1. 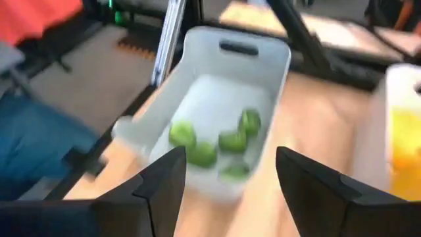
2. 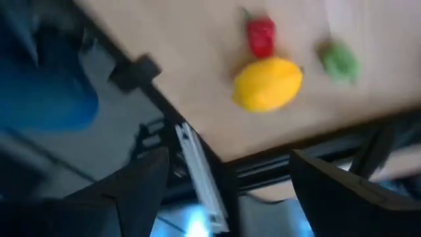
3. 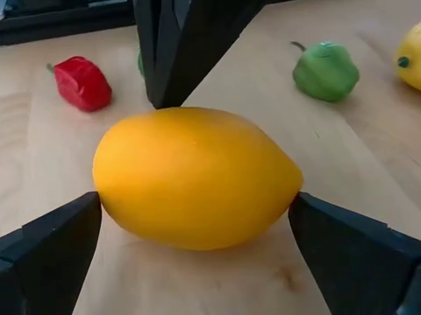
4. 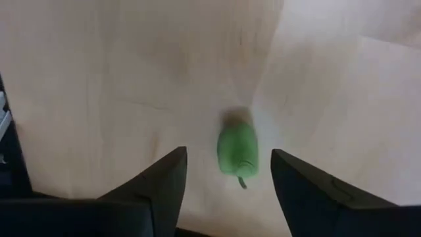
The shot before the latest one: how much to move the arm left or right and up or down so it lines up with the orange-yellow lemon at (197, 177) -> Aligning the claw with the orange-yellow lemon at (197, 177) in the gripper frame takes 0.2 centimetres left and 2.2 centimetres up.
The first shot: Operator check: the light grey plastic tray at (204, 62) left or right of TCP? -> The light grey plastic tray at (204, 62) lies to the gripper's left.
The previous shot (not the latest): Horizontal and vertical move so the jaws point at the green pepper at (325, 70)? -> Pointing the fingers straight at the green pepper at (325, 70) calls for a shift of 7.6 centimetres right and 4.9 centimetres up.
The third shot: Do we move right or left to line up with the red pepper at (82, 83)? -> With the gripper as reference, the red pepper at (82, 83) sits to the left.
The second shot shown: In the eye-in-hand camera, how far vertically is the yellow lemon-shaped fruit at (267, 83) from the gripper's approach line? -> To line the gripper up with the yellow lemon-shaped fruit at (267, 83) in its own frame, it must move 1.9 centimetres up.
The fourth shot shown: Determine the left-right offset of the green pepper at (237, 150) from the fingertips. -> Centering the tool tip on the green pepper at (237, 150) calls for a sideways translation of 0.6 centimetres right.
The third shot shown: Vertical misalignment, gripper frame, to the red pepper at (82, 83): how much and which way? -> In the end effector frame, the vertical misalignment between the approach axis and the red pepper at (82, 83) is 4.1 centimetres up.
